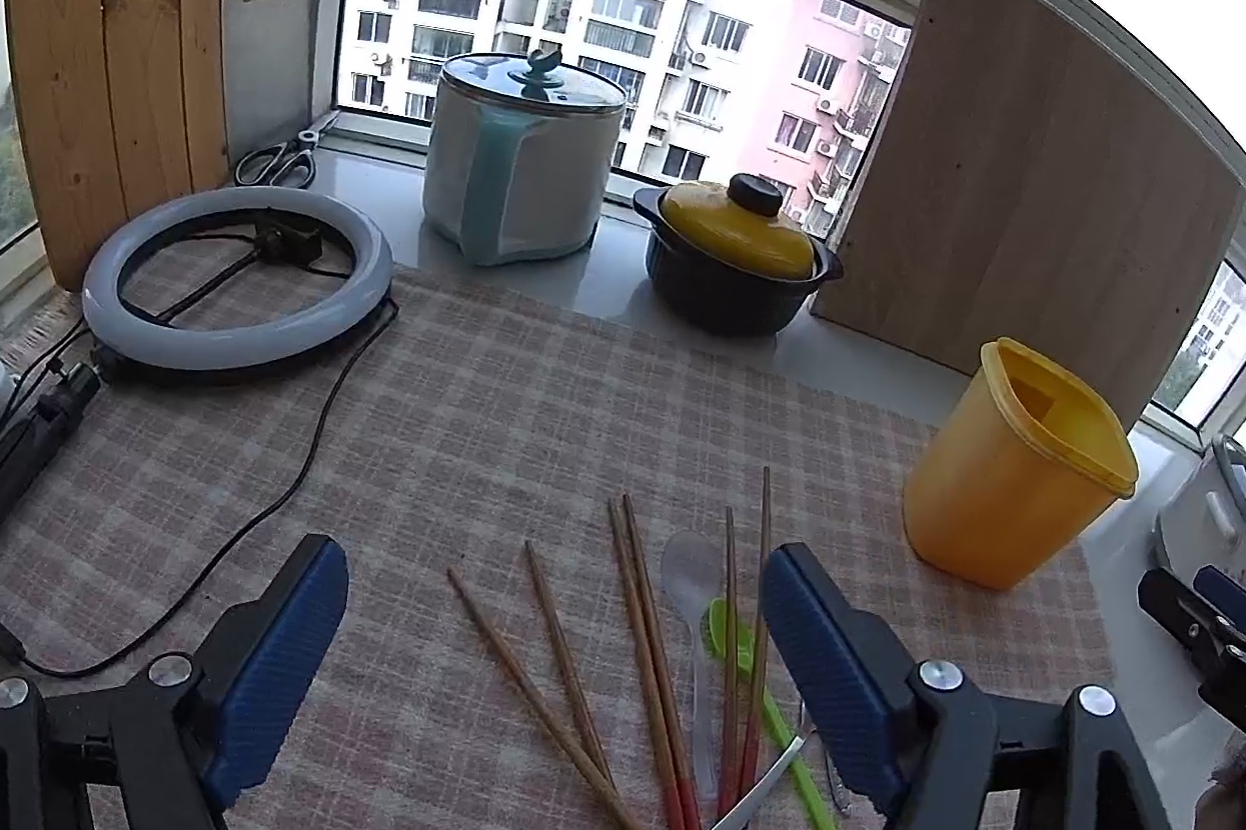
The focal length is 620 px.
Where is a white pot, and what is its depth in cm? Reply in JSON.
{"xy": [521, 162], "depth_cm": 45.6}
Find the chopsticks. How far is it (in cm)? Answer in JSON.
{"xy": [646, 657], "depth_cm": 28.7}
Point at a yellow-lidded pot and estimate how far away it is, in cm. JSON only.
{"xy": [737, 254], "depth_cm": 47.3}
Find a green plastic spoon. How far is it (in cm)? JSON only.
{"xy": [810, 796], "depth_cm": 23.9}
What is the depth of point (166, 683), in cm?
6.6
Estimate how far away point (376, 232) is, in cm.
48.1
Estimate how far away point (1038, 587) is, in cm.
36.7
